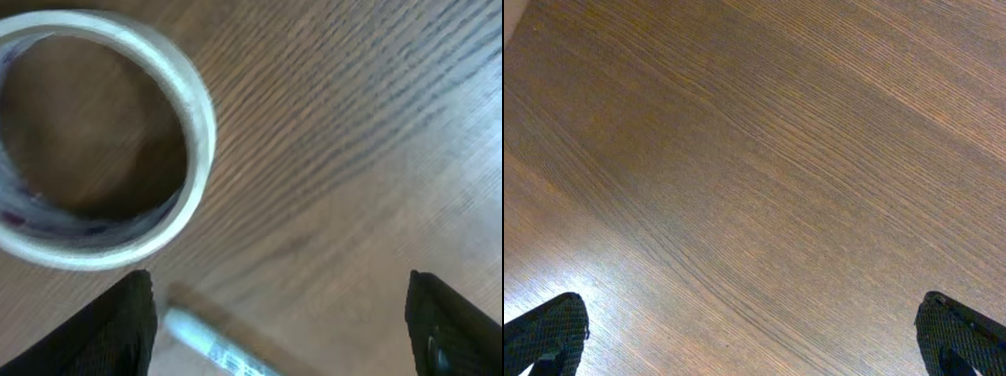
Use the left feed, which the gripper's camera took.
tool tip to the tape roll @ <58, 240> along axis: 56 mm.
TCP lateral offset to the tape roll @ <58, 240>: 83 mm to the left.
